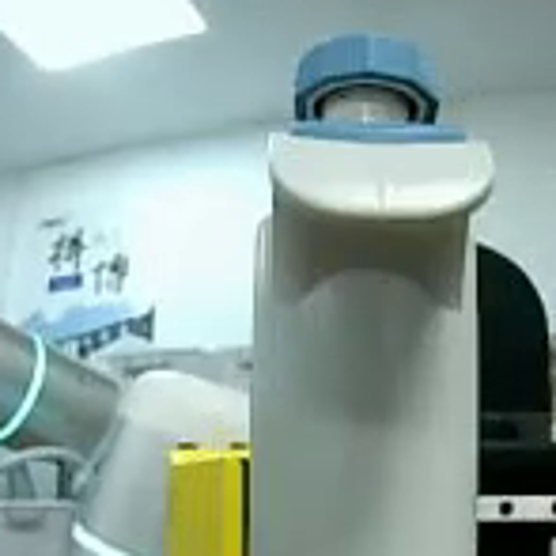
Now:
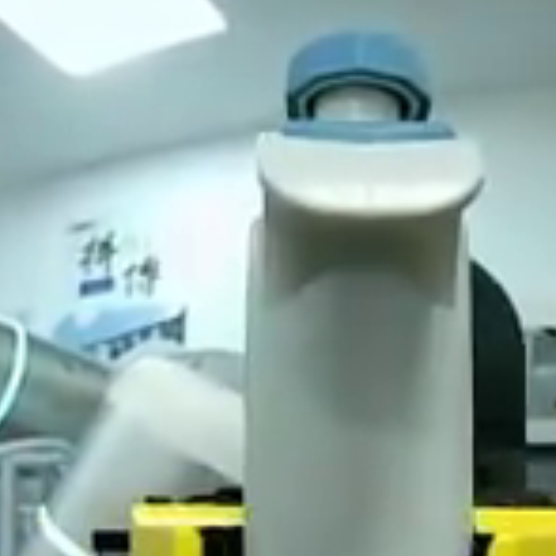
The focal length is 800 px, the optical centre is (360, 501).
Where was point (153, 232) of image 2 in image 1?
[122, 230]
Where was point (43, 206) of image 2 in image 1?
[14, 201]
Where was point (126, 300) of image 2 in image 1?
[95, 297]
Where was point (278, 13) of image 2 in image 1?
[258, 14]
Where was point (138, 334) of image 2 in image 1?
[106, 331]
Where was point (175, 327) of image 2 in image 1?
[143, 325]
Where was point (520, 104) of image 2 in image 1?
[491, 112]
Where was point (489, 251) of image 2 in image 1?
hidden
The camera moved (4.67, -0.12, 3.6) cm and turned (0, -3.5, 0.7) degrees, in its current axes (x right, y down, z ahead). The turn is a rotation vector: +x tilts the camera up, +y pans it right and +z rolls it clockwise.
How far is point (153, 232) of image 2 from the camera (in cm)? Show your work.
Match in image 1: (122, 230)
Lens distortion: too large to triangulate
Depth: about 276.7 cm
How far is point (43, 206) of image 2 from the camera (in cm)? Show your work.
Match in image 1: (14, 201)
Lens distortion: too large to triangulate
Depth: about 295.9 cm
